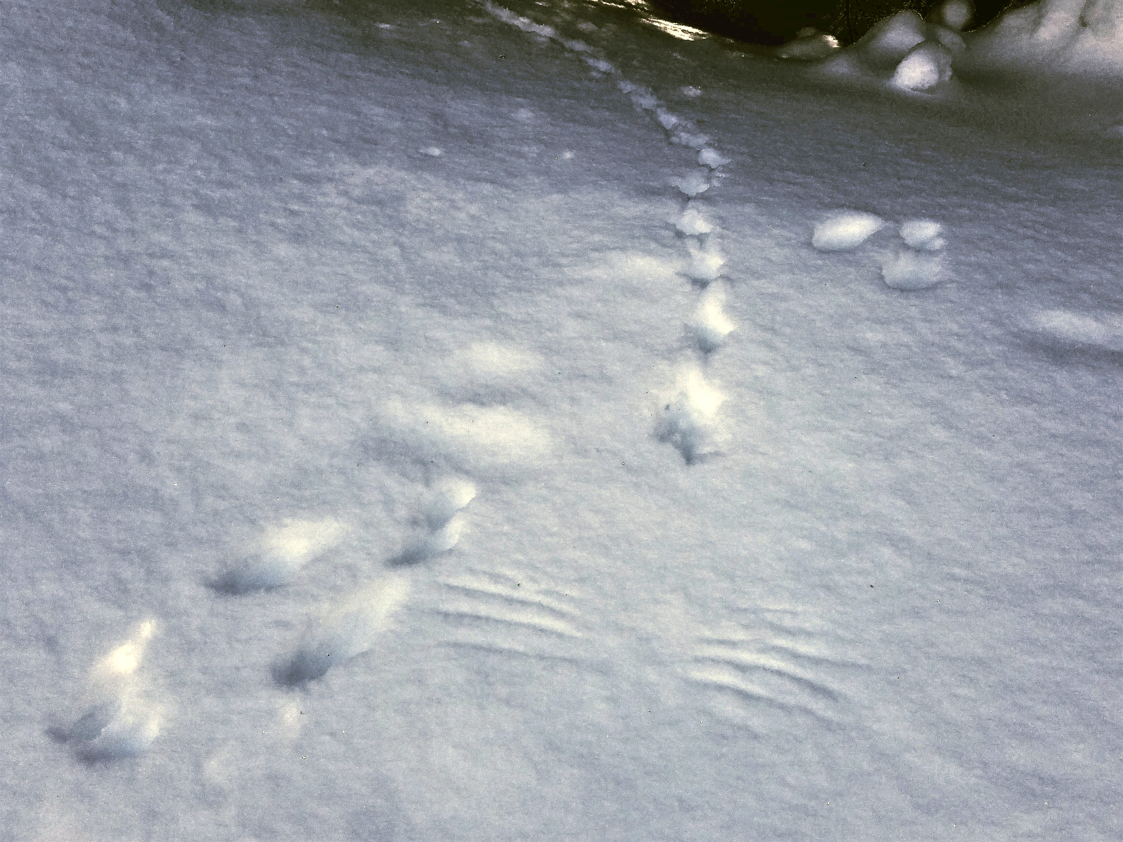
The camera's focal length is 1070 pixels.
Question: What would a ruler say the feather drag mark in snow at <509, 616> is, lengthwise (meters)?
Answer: Approximately 0.120 meters

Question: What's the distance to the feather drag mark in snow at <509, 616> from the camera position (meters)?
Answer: Approximately 0.878 meters

